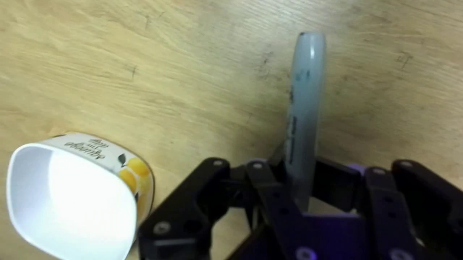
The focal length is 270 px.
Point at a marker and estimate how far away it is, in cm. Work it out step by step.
Position in the image: (307, 97)
Endpoints: (287, 119), (318, 122)
Size in pixels = √((318 − 287)² + (122 − 119)²) = 31 px
True size ≈ 1.5 cm
Distance = focal length × true size / size in pixels = 270 × 1.5 / 31 = 13.1 cm
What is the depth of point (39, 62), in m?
0.34
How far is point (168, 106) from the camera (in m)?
0.33
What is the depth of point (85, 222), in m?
0.42
